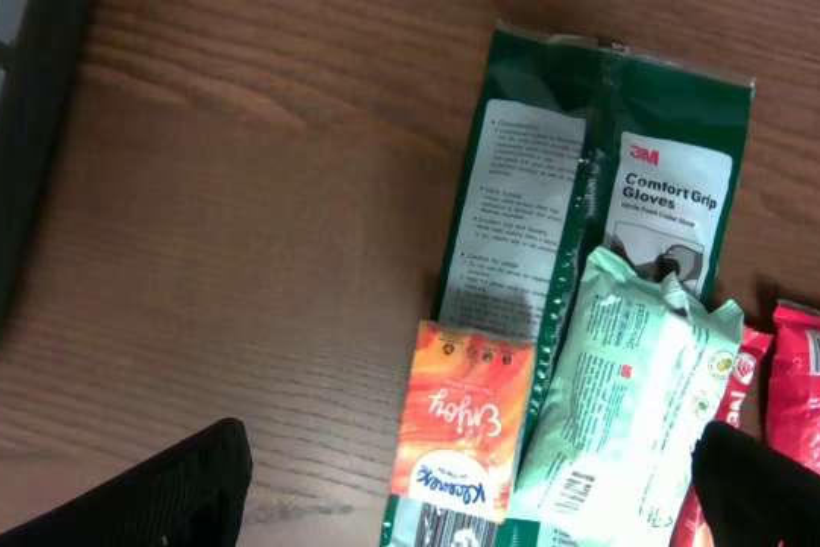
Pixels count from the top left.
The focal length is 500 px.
With left and right reversed by mistake, which of the pale green wipes packet seen at (652, 348) or the orange tissue packet seen at (469, 382) would be picked as 'the one on the right'?
[1] the pale green wipes packet
[2] the orange tissue packet
[2]
With x increasing to the right across the image, is the x-coordinate of the pale green wipes packet seen at (652, 348) greater than that of the orange tissue packet seen at (469, 382)?
[1] no
[2] yes
[2]
